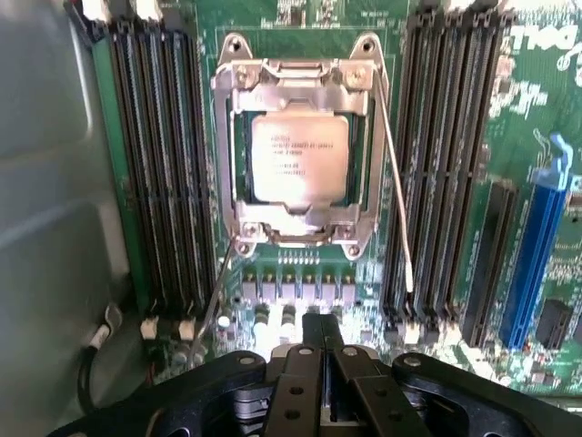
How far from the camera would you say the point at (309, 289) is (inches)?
That's 7.4 inches.

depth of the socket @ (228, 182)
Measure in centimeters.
Depth: 17.2 centimeters.

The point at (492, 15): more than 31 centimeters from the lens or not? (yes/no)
No.

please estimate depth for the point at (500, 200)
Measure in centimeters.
It's roughly 16.4 centimeters from the lens.

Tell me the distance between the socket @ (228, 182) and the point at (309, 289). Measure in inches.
That's roughly 2.7 inches.

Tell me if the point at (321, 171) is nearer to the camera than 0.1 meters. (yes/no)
No.

